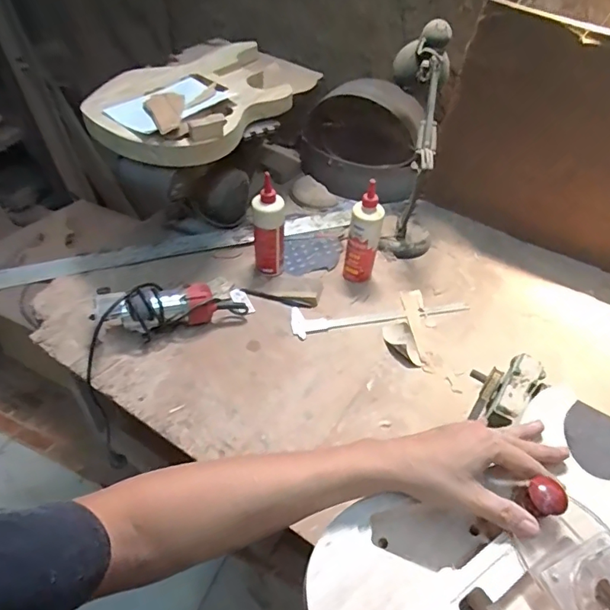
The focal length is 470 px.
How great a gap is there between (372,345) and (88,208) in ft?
3.934

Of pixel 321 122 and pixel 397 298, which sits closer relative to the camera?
pixel 397 298

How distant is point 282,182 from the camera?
1306 mm

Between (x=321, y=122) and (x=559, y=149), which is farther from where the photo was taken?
(x=321, y=122)

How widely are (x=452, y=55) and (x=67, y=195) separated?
1448 millimetres

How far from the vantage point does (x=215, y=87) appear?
94.3 centimetres

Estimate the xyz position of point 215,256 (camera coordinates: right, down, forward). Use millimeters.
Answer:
(-204, -110, 1081)

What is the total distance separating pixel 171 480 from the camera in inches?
14.99

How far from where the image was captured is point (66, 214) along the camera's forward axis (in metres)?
1.598

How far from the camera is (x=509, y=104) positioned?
105.0 centimetres

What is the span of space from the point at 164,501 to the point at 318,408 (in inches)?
20.21

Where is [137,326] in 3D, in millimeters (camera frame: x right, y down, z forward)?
(-316, 40, 890)

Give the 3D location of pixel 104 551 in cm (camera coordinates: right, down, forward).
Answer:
(-13.8, 16.9, 32.5)

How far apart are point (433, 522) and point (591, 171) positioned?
997mm

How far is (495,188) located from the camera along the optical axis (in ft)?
3.988

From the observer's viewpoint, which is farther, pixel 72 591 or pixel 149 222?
pixel 149 222

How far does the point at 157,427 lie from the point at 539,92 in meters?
1.025

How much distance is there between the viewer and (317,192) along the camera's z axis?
1.260 m

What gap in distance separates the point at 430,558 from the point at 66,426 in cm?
137.8

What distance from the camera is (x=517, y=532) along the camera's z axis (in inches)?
15.94

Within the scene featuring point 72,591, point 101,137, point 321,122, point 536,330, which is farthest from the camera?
point 321,122

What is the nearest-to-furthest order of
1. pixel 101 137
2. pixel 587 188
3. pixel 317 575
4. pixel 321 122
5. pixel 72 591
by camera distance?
1. pixel 72 591
2. pixel 317 575
3. pixel 101 137
4. pixel 587 188
5. pixel 321 122

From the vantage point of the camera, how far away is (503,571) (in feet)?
1.308
